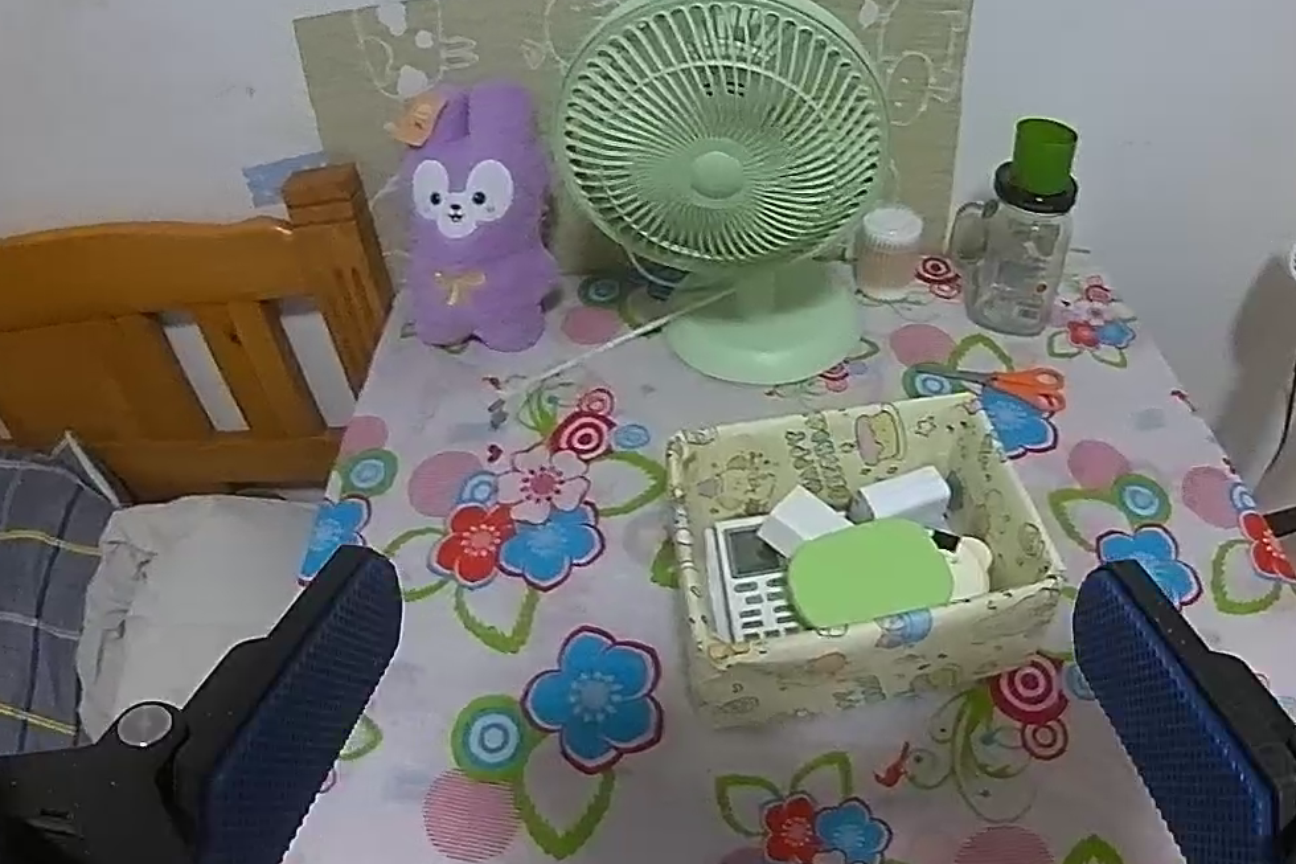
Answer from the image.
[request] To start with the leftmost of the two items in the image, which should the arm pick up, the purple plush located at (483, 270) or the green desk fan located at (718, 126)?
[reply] the purple plush
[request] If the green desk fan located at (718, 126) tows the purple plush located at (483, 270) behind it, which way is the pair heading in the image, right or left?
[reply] right
